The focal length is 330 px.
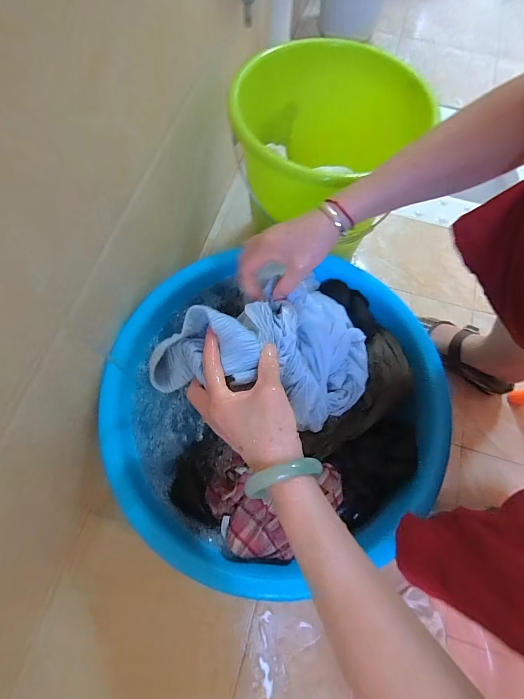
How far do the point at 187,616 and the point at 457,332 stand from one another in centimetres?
70.3

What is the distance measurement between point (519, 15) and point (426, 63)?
0.450m

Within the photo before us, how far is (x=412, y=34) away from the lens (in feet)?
3.320

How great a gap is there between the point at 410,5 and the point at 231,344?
141.3cm

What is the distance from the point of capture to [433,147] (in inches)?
12.36

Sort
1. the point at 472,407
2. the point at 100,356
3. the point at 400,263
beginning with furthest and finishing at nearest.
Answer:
1. the point at 400,263
2. the point at 472,407
3. the point at 100,356

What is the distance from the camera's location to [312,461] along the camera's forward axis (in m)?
0.266

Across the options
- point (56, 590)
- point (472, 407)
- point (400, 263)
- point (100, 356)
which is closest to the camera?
point (100, 356)

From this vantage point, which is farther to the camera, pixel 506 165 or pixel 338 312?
pixel 338 312

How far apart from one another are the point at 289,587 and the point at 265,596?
30 mm

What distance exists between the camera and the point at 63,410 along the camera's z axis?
428 millimetres

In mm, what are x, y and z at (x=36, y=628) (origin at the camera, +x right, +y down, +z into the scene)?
(-349, 431, 511)

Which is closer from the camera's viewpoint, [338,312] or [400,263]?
[338,312]

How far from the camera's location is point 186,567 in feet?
1.311

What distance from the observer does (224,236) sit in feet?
2.438

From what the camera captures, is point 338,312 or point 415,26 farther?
point 415,26

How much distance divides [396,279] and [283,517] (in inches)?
24.73

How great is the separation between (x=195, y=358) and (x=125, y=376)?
0.772 feet

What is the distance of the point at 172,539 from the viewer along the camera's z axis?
1.370 ft

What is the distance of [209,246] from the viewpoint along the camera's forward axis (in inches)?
29.33

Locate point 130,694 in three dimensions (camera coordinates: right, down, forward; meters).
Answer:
(-0.198, 0.520, 0.500)

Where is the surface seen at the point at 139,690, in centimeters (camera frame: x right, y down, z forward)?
(-18.5, 51.6, 50.2)

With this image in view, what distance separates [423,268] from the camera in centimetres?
75.3
